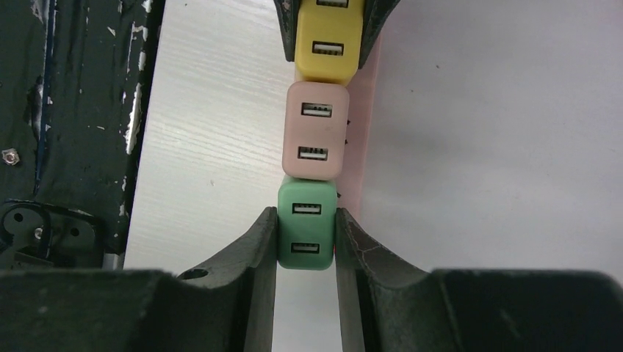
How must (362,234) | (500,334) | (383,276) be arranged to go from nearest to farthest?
(500,334), (383,276), (362,234)

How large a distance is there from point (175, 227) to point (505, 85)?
0.236 metres

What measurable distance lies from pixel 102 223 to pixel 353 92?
7.75 inches

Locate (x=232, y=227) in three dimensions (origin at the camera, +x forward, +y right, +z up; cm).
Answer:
(22.1, -5.4, -3.5)

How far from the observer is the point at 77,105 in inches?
8.20

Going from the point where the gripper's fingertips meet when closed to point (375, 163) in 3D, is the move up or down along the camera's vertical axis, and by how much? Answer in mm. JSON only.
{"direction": "up", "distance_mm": 26}

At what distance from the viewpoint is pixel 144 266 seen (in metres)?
0.231

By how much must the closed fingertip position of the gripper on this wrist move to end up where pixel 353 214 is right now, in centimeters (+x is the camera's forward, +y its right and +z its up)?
(6.5, 3.1, -0.8)

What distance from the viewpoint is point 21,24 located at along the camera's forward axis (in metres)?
0.196

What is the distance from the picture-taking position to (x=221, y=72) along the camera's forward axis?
0.201m

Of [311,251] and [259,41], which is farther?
[259,41]

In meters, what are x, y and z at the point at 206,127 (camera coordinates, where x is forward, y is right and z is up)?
(0.208, -0.068, 0.032)

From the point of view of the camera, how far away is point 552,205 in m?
0.207

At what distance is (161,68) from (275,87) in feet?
0.245

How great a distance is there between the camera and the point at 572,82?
191 millimetres

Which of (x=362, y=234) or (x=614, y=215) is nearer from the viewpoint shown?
(x=362, y=234)

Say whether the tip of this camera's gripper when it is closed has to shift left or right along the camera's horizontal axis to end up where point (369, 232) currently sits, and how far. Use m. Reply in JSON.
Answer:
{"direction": "right", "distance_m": 0.043}

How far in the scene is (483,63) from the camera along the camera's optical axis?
0.192 m

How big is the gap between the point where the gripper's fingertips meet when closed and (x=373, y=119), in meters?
0.085

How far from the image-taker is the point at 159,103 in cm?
20.7

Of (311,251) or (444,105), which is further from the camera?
(444,105)

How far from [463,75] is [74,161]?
0.859 feet

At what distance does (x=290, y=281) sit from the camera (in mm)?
228

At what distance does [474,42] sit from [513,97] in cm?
4.2

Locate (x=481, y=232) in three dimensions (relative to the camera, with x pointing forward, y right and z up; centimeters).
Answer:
(21.3, 11.6, -3.8)

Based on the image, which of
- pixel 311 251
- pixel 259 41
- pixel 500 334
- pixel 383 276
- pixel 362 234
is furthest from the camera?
pixel 259 41

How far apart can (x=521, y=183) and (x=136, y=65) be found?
0.260m
